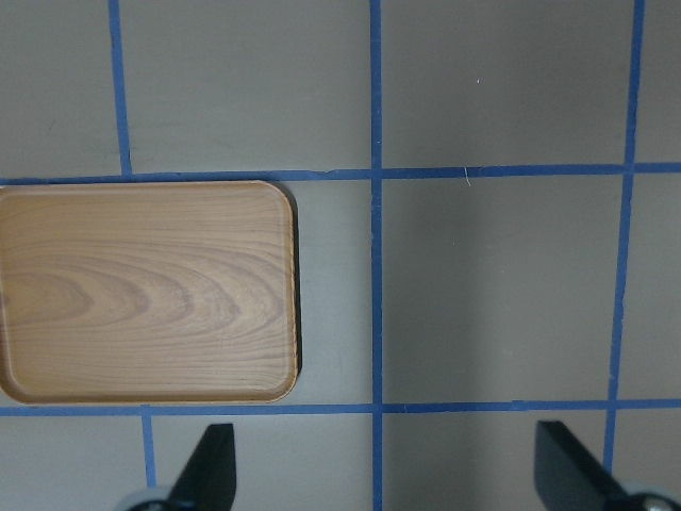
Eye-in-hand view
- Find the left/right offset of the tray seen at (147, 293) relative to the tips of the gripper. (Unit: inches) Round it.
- Left 8 in.
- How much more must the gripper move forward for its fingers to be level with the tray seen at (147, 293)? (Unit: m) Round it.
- 0.34 m.
